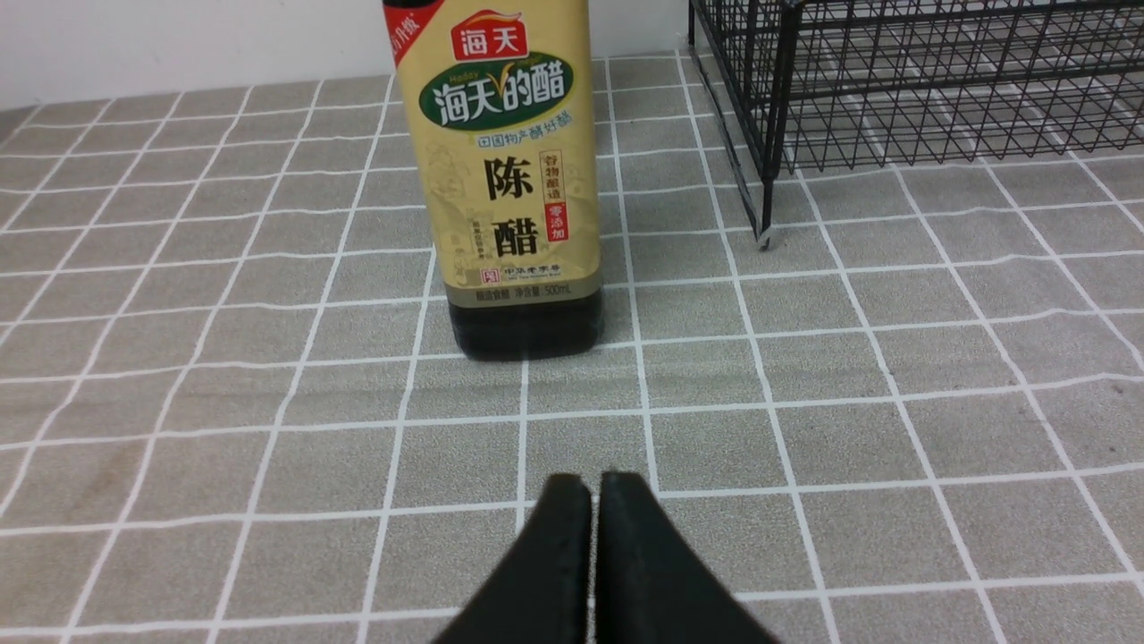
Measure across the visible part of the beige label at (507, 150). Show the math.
Real span ≈ 6.1 cm
Opposite edges: (416, 156), (595, 145)
Span in the image = √((595 − 416)² + (156 − 145)²) = 179 px
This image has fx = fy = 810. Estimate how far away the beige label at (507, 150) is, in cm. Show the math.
Depth = focal length × real span ÷ span in the image = 810 × 6.1 ÷ 179 = 27.6 cm
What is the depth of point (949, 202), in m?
0.40
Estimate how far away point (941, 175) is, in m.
0.42
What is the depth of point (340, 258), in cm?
40.1
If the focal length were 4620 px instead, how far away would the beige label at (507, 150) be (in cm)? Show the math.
Depth = focal length × real span ÷ span in the image = 4620 × 6.1 ÷ 179 = 157.4 cm
